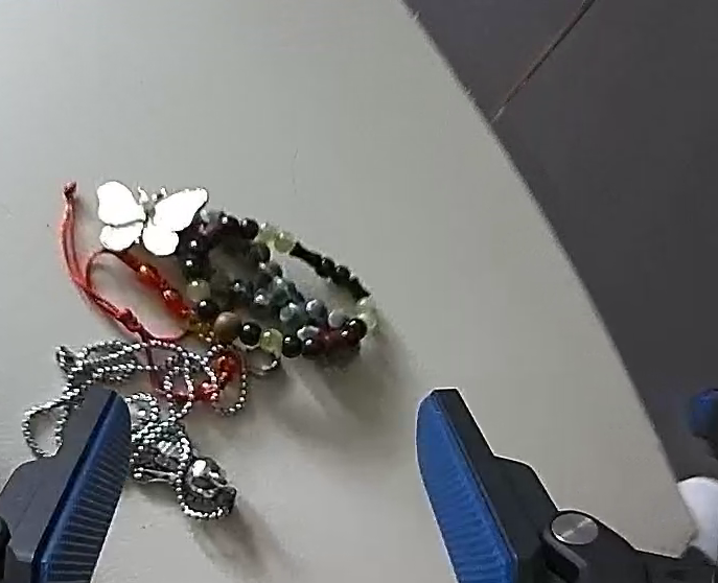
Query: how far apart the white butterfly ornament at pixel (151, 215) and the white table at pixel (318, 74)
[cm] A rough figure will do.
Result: 11 centimeters
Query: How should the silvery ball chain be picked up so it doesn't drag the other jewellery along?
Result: Lift it slowly, untangling it first.
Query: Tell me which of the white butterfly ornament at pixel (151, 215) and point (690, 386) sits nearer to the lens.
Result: the white butterfly ornament at pixel (151, 215)
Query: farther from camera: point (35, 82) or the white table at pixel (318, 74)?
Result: the white table at pixel (318, 74)
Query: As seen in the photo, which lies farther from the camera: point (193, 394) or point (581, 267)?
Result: point (581, 267)
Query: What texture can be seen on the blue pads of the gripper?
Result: The blue pads have rows of fine parallel ridges.
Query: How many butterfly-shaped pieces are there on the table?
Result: There is one butterfly-shaped piece.
